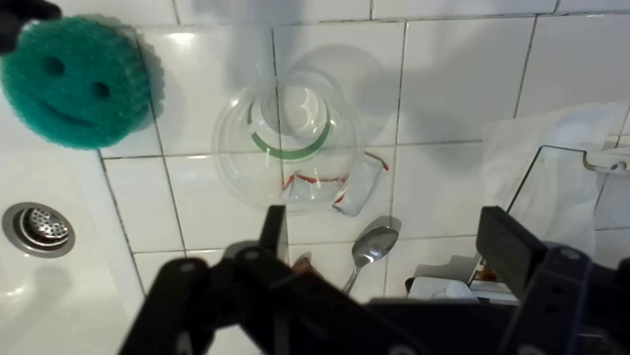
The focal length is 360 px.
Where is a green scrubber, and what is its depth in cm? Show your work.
Pixel: (75, 80)
Edge pixels: (63, 18), (87, 149)
Apparent size = √((87 - 63)² + (149 - 18)²) = 133 px
Actual size ≈ 9.7 cm
Depth = focal length · actual size / apparent size = 360 · 9.7 / 133 = 26.3 cm
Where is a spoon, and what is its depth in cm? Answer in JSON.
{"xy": [375, 243], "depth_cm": 37.1}
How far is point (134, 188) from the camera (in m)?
0.356
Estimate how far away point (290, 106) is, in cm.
32.8
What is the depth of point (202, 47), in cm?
30.3
